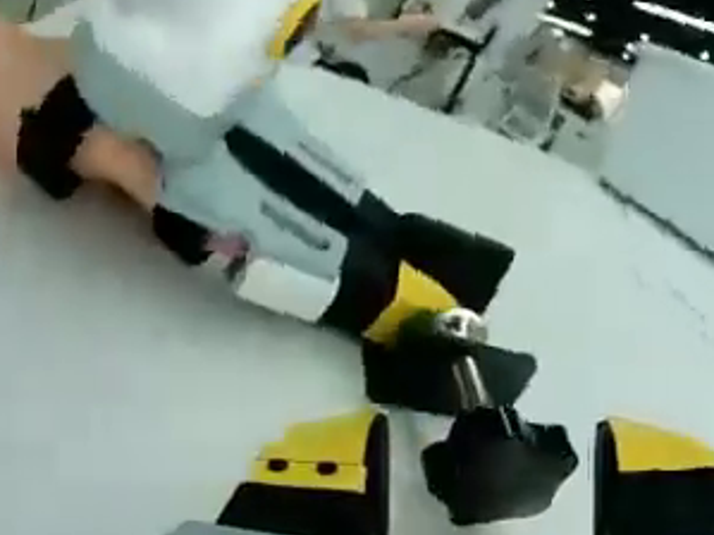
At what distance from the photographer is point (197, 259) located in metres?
0.168

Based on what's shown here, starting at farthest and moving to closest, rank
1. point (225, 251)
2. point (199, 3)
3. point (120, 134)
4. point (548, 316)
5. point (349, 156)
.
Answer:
point (349, 156), point (548, 316), point (225, 251), point (120, 134), point (199, 3)

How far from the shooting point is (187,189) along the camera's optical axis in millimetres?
150

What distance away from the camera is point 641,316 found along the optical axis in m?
0.326

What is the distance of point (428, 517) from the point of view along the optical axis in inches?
5.18

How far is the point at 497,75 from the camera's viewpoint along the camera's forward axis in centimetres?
322.1

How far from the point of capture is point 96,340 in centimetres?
14.2

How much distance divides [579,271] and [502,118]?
3173 mm

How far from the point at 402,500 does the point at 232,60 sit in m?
0.131

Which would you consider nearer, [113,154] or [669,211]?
[113,154]

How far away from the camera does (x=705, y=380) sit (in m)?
0.260

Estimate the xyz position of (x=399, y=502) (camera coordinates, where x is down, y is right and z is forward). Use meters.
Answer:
(0.068, 0.008, 0.134)

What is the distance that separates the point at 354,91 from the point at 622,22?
4.976 metres

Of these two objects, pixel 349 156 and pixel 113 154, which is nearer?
pixel 113 154

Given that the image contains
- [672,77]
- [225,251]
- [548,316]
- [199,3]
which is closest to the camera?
[199,3]

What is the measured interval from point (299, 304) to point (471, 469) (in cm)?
8.3

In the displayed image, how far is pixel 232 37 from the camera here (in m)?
0.125

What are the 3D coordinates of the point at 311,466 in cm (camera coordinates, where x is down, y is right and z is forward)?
(3.9, -1.1, 9.4)

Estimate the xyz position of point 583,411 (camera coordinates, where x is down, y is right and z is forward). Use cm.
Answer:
(6.7, 9.5, 20.0)

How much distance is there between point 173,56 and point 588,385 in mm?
220

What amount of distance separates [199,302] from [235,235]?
36 mm

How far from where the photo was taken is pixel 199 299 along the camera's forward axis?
0.592 feet

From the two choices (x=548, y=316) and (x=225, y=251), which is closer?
(x=225, y=251)
